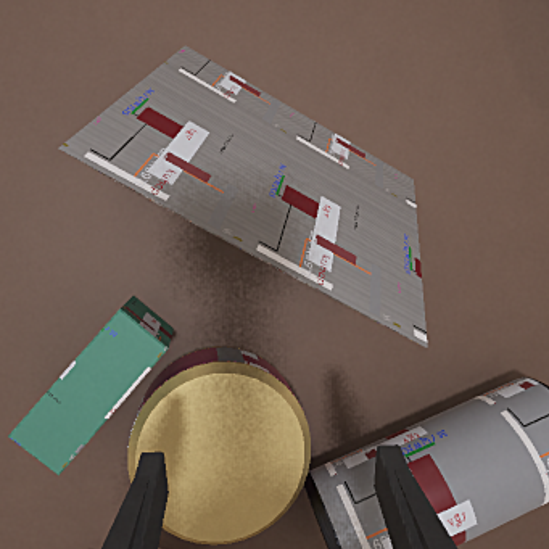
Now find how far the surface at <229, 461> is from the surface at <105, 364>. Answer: 7.2 centimeters.
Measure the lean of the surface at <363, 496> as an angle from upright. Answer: 40 degrees.
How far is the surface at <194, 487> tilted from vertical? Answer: 90 degrees.
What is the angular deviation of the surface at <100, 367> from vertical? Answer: 90 degrees.
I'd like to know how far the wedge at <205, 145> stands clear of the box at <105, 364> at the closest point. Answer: 4.7 centimeters.
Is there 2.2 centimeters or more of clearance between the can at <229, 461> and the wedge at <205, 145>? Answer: Yes.
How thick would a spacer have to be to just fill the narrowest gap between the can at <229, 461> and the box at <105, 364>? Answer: 0.9 centimeters.
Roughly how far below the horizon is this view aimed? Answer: 79 degrees.
